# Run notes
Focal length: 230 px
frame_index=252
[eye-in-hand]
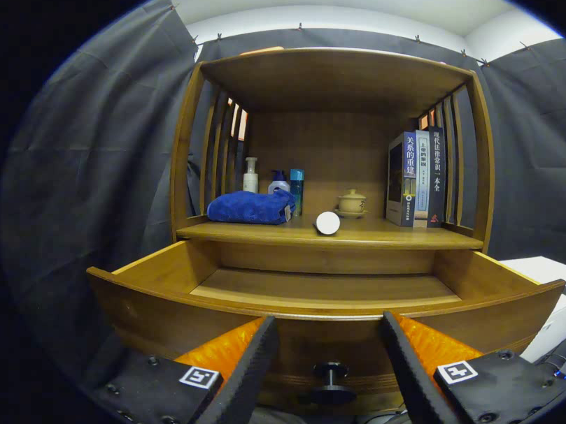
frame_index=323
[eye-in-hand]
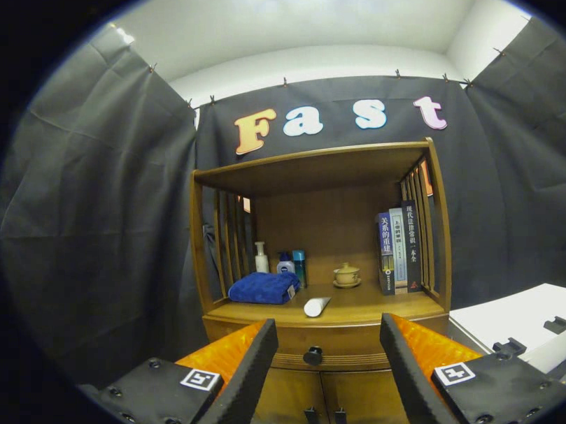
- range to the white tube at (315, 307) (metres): 0.58
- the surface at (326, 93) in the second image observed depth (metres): 1.18
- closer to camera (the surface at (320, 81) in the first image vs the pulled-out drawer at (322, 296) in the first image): pulled-out drawer at (322, 296) in the first image
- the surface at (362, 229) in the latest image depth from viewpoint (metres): 0.87
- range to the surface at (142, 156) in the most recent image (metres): 1.01
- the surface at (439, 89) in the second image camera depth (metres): 0.98
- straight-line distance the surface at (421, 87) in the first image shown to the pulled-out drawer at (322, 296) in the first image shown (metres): 0.59
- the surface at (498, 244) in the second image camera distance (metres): 0.79
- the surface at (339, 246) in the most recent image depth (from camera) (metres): 0.89
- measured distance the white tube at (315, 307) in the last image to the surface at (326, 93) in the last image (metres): 1.27
